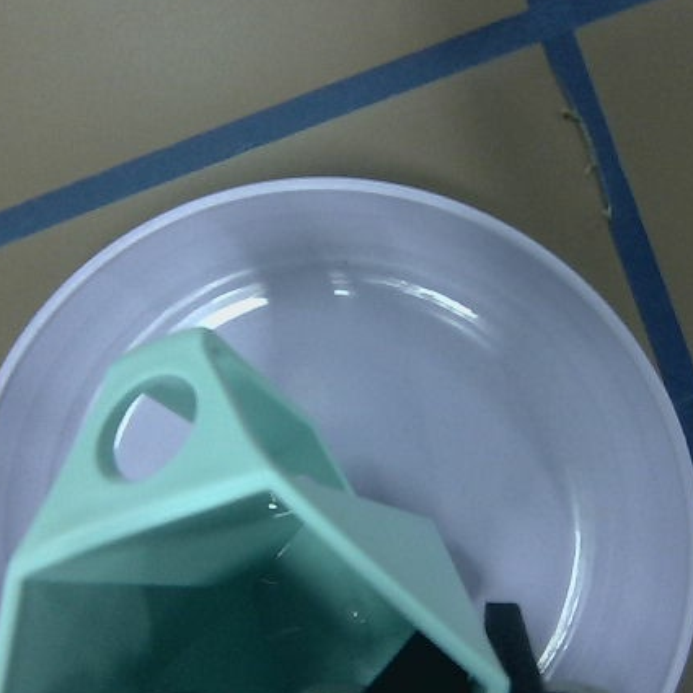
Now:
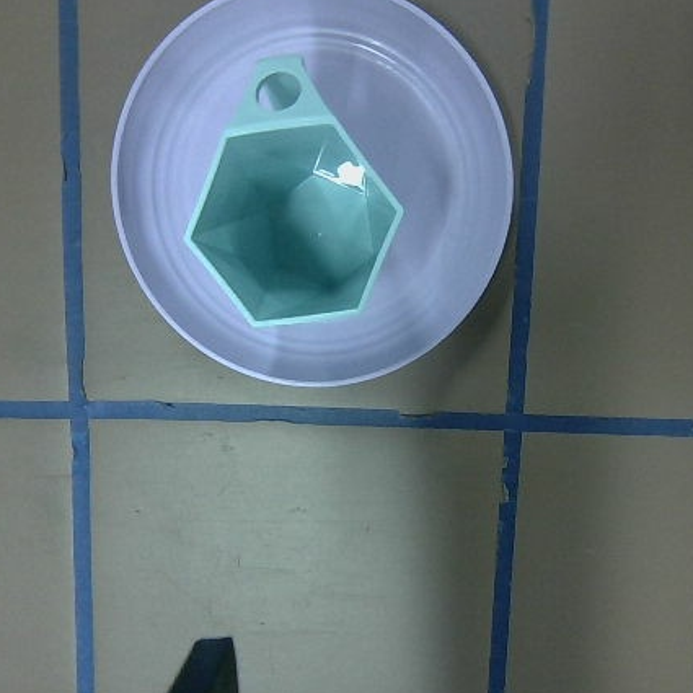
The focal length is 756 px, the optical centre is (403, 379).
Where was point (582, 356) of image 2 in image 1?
out of view
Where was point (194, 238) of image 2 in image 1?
out of view
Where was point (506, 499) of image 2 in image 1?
out of view
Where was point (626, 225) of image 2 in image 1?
out of view
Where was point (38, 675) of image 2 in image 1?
out of view
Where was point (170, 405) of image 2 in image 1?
out of view
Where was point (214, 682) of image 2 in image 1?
on the gripper
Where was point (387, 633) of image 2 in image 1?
out of view
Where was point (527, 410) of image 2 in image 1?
out of view
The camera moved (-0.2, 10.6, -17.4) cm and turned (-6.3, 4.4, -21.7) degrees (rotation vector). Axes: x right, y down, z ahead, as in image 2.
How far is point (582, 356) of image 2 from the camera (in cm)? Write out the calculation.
Match in image 1: out of view, so can't triangulate
Depth ≈ 41.6 cm
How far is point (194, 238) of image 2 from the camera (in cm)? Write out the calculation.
Match in image 1: out of view, so can't triangulate
Depth ≈ 30.8 cm
